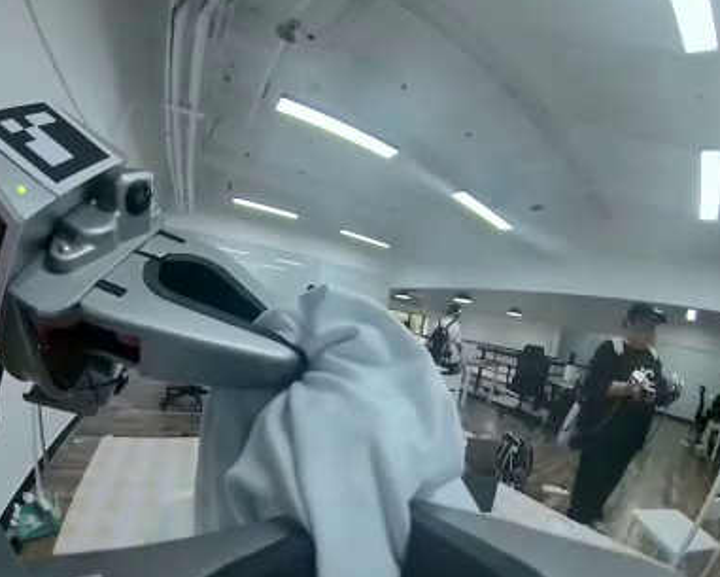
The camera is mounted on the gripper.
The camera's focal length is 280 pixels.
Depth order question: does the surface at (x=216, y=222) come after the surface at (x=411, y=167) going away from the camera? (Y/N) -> Y
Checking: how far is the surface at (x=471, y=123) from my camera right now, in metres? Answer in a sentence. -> The camera is separated from the surface at (x=471, y=123) by 2.93 meters.
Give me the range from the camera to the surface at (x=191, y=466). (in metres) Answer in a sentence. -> Judging by eye, the surface at (x=191, y=466) is 0.53 meters from the camera.
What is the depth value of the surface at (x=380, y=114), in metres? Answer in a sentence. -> From where the picture was taken, the surface at (x=380, y=114) is about 3.25 meters away.
